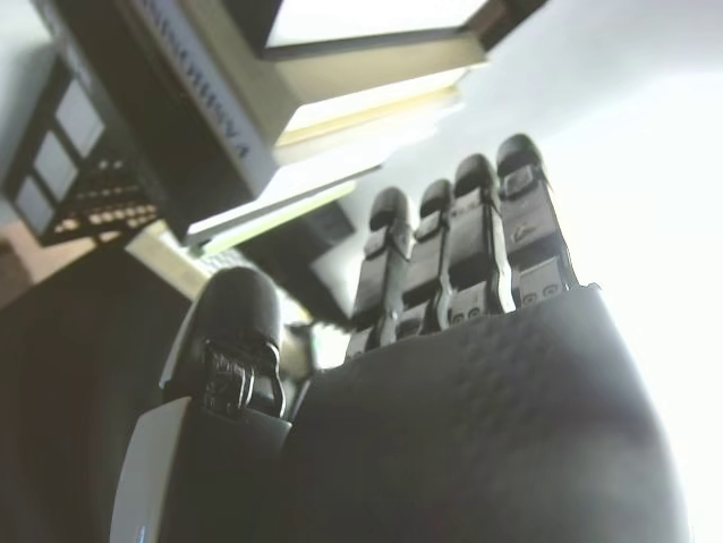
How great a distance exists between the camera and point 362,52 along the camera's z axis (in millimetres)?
186

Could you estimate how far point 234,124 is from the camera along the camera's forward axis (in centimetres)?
19.0

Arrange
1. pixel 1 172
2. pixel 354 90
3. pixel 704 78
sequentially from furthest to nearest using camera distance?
pixel 1 172, pixel 704 78, pixel 354 90

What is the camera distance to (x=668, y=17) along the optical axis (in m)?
0.270

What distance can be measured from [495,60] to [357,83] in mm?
262

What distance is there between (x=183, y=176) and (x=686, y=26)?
14.39 inches

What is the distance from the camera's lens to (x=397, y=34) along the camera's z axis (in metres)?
0.203

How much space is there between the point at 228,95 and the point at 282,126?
36 mm

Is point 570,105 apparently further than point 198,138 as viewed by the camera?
Yes

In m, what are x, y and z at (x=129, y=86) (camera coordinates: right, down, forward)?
(-0.113, -0.090, 0.193)

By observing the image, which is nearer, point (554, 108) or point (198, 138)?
point (198, 138)

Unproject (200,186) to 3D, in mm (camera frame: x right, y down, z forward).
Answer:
(-81, -43, 196)

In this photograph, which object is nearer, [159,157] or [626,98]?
[159,157]

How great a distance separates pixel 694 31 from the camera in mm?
262

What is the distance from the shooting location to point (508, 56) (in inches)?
14.16

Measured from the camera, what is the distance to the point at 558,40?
0.326 meters

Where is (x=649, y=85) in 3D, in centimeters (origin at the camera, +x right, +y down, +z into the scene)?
(23.6, -15.3, 29.4)

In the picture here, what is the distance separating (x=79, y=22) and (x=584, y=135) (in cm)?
37.7

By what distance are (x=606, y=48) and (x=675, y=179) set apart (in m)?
0.127

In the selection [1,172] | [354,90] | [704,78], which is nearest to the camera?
[354,90]

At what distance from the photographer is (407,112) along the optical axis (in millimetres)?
241

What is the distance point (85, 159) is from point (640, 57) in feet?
1.712

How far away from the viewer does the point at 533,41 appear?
1.117 ft
